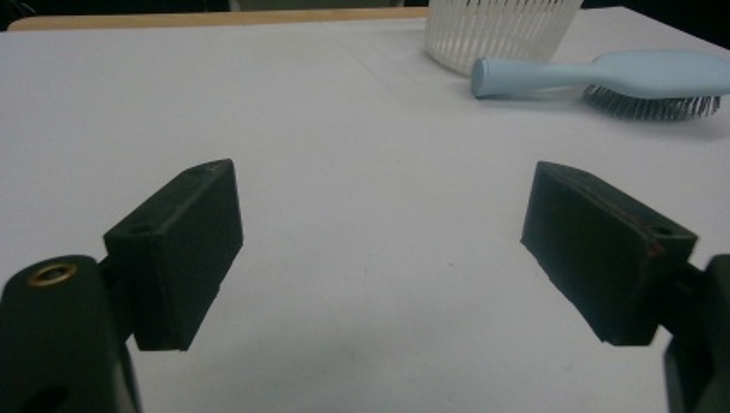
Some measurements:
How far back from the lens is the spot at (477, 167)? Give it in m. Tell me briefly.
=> The spot at (477, 167) sits 0.240 m from the camera.
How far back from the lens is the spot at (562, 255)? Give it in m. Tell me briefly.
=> The spot at (562, 255) sits 0.094 m from the camera.
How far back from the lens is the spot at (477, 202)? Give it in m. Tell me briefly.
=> The spot at (477, 202) sits 0.216 m from the camera.
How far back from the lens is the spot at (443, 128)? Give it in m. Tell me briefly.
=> The spot at (443, 128) sits 0.271 m from the camera.
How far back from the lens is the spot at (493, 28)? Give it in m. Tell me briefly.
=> The spot at (493, 28) sits 0.305 m from the camera.
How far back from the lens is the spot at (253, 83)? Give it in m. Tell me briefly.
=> The spot at (253, 83) sits 0.285 m from the camera.
